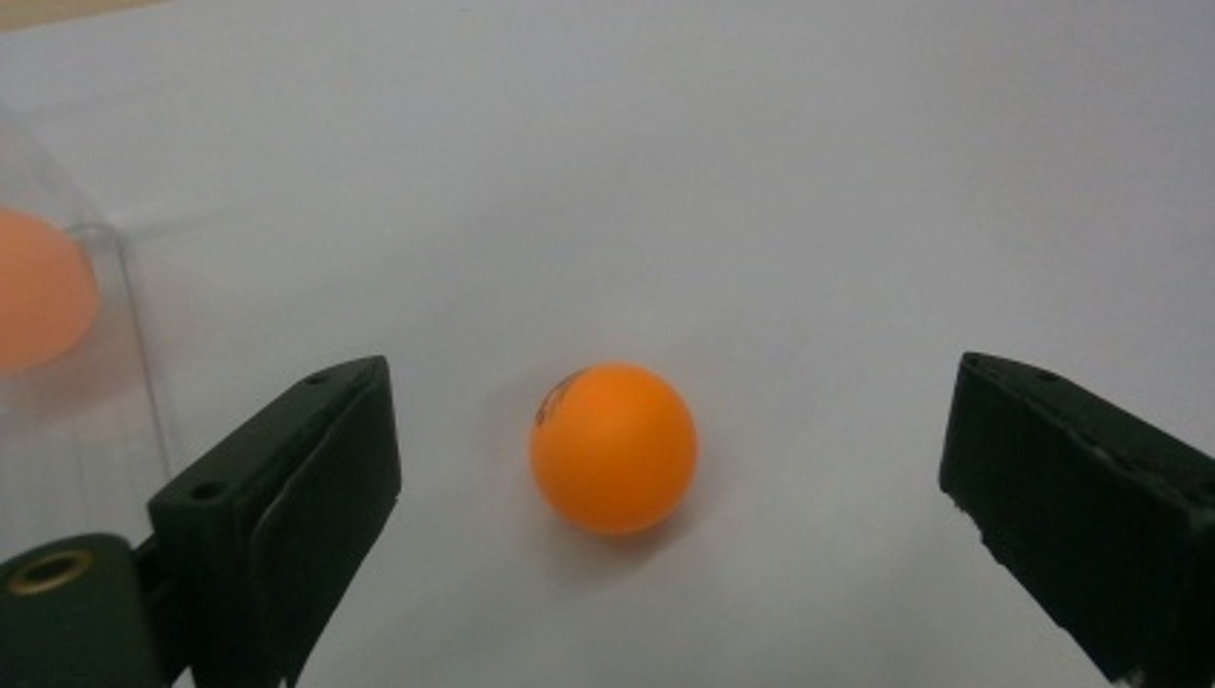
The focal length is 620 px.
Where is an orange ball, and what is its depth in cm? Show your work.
Location: (614, 431)
Opposite edges: (613, 365), (613, 531)
Span in pixels = 531 − 365 = 166 px
Physical span ≈ 3.7 cm
Depth = focal length × physical span / span in pixels = 620 × 3.7 / 166 = 13.8 cm
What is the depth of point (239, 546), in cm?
6.0
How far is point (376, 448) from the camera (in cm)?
8.7
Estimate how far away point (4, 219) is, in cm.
14.1
